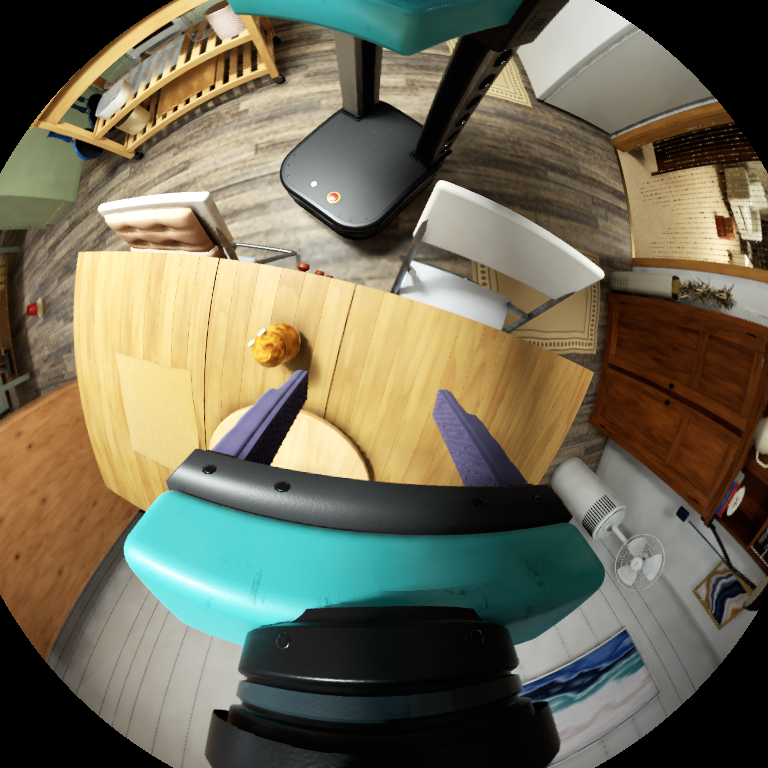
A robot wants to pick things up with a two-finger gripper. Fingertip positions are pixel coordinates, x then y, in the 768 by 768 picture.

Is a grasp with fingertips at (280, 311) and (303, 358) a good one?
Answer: No

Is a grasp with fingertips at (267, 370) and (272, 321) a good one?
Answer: Yes

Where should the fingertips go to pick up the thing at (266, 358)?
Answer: [[260, 323], [284, 368]]

